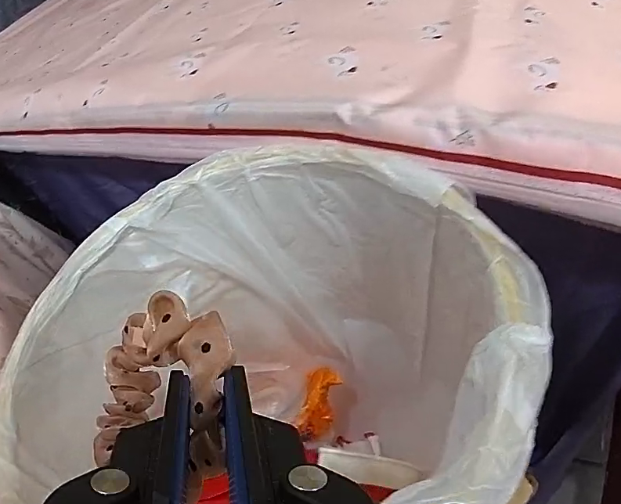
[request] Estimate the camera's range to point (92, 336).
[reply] ~10.3 inches
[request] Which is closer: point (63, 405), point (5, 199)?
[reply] point (63, 405)
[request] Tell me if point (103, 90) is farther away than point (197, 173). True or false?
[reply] true
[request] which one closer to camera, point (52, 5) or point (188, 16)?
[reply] point (188, 16)
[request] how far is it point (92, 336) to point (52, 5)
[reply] ~38.9 inches
